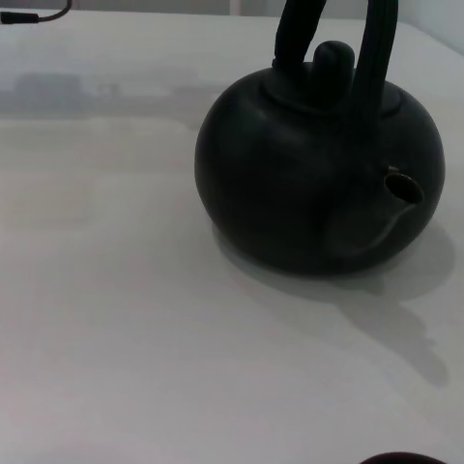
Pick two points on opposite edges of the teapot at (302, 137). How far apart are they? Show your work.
True span ~ 12.1 cm
Opposite edges: (198, 137), (439, 137)
Span in pixels = 439 - 198 = 241 px
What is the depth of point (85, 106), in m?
0.455
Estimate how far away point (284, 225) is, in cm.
26.8
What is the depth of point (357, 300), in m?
0.290
